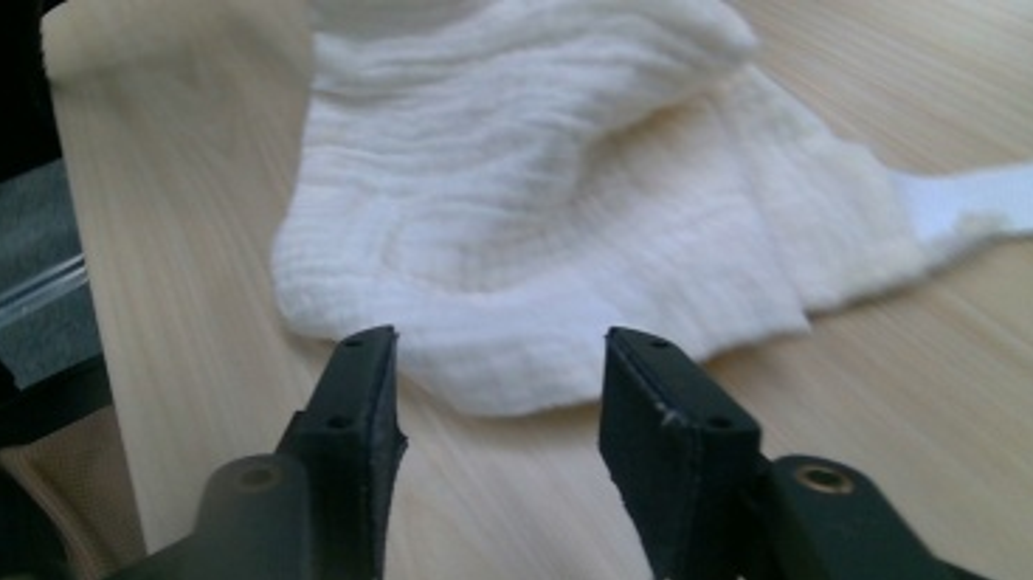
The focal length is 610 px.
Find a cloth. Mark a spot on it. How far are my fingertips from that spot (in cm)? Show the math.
Where the fingertips would meet: pixel (494, 372), depth: about 11.2 cm
Cloth: pixel (569, 181), depth: about 22.0 cm
Ahead = object depth - fingertip depth = 22.0 - 11.2 = 10.8 cm
Right of the fingertips: about 3.6 cm
Down from the fingertips: about -6.3 cm
Straight-line distance = sqrt(ahead^2 + right^2 + down^2) = sqrt(10.8^2 + 3.6^2 + (-6.3)^2) = 13.0 cm
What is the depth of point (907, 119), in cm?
21.1
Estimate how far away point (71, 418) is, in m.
0.39
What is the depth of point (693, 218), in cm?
20.1
